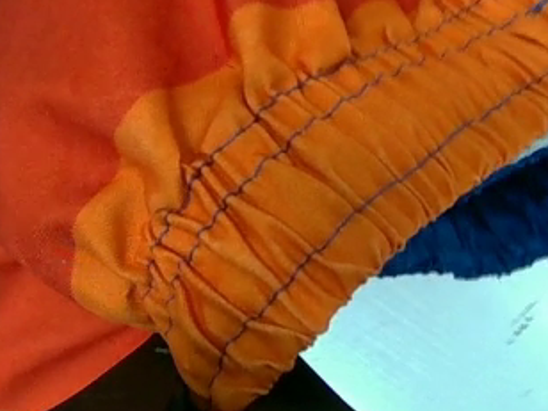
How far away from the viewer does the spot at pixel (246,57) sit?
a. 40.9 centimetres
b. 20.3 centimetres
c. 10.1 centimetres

c

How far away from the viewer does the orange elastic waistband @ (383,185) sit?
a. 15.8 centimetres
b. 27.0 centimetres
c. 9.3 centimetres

c

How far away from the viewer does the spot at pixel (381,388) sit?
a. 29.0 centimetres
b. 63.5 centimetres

a

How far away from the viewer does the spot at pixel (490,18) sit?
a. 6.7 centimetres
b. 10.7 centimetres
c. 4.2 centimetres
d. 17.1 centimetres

b

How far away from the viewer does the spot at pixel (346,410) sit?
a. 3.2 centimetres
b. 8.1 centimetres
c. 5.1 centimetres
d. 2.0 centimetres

b

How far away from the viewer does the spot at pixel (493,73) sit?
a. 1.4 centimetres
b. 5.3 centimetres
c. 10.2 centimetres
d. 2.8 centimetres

c

